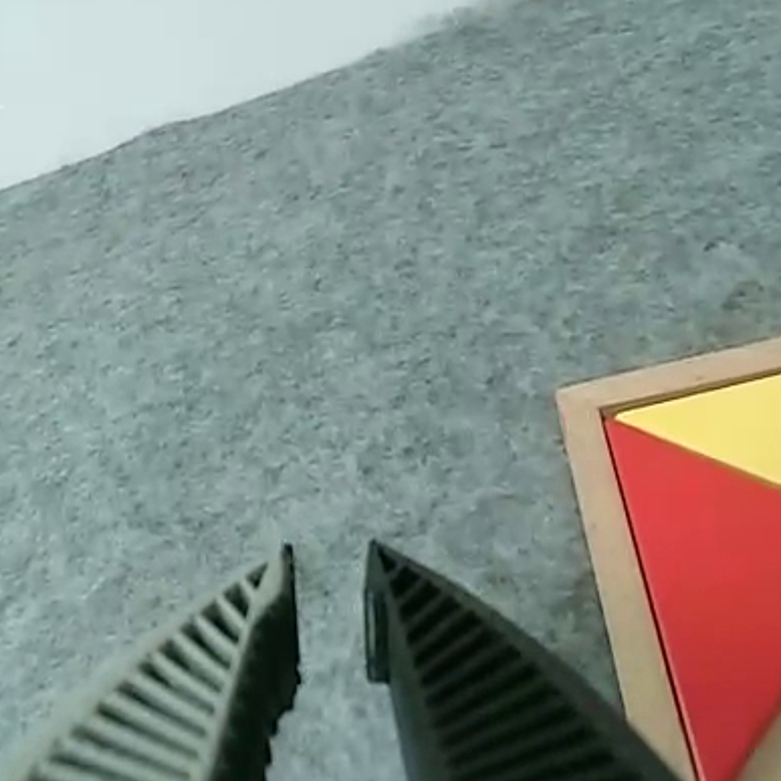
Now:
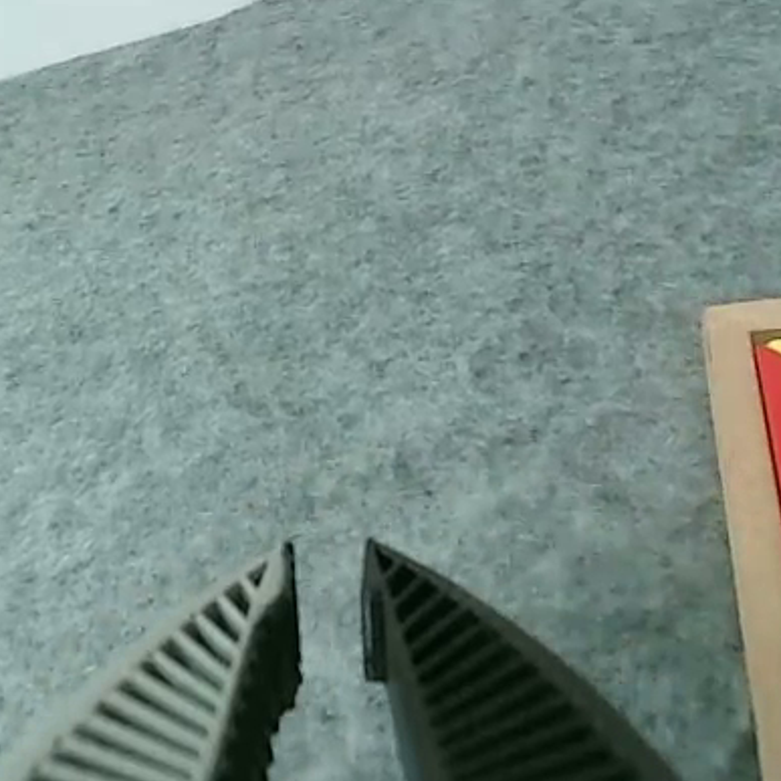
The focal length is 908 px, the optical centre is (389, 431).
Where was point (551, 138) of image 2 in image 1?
[422, 241]
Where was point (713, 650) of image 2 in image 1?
hidden
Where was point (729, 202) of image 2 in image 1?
[585, 288]
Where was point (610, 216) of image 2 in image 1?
[479, 310]
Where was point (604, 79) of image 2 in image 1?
[466, 182]
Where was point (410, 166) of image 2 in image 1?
[293, 278]
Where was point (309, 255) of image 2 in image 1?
[203, 372]
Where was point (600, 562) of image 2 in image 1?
hidden
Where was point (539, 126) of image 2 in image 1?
[410, 230]
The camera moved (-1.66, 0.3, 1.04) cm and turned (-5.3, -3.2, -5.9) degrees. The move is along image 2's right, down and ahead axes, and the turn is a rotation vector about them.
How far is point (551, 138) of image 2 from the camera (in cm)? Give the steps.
Same point in image 1: (422, 241)
Lens distortion: small
Corrected for the turn = (422, 241) rotated by (5.3, 3.2, 5.9) degrees = (499, 158)
Parallax in x = 499 − 551 = -52 px
Pixels from centre = 499 − 389 = 110 px
Depth = (focal length × move right − pixels from centre × move ahead) ÷ parallax = (908 × (-1.66) − 110 × 1.04) ÷ (-52) = (-1507.28 − 114.4) ÷ (-52) = -1621.68 ÷ (-52) = 31.2 cm
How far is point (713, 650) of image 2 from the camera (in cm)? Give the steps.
Same point in image 1: hidden, so can't triangulate
Depth by eye ≈ 18.9 cm
